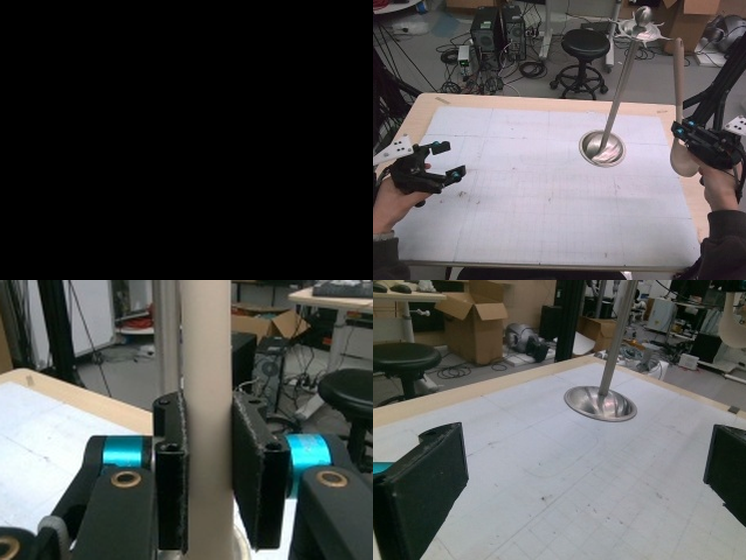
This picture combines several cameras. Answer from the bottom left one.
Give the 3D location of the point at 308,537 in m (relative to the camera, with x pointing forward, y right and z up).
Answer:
(0.070, 0.023, -0.023)

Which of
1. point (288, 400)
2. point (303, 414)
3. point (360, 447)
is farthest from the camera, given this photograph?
point (288, 400)

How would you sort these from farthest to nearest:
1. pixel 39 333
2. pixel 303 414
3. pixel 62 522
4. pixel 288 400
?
1. pixel 288 400
2. pixel 39 333
3. pixel 303 414
4. pixel 62 522

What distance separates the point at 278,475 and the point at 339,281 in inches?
77.09

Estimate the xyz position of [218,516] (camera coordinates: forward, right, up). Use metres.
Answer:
(0.101, 0.009, -0.027)

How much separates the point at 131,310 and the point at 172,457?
3.456 m

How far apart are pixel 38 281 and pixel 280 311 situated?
7.051 feet

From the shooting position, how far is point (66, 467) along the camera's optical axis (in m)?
0.485

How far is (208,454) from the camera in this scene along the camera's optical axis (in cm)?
9.9

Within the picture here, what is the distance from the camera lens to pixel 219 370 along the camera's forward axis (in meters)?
0.096

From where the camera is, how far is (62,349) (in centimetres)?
155.0

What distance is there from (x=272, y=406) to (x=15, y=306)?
4.444ft

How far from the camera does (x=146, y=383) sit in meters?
2.384

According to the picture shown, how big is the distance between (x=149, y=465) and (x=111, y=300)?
9.479 feet

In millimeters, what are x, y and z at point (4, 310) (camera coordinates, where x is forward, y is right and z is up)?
(2048, -1090, 655)

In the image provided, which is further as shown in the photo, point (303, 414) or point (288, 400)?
point (288, 400)

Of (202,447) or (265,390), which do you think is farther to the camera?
(265,390)

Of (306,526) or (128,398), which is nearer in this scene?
(306,526)

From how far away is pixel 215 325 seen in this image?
0.092 m

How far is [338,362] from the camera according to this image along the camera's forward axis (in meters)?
1.965

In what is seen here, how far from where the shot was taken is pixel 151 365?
2.687 m

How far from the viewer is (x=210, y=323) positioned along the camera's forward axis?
9.2 cm

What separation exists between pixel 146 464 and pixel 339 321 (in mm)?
2069
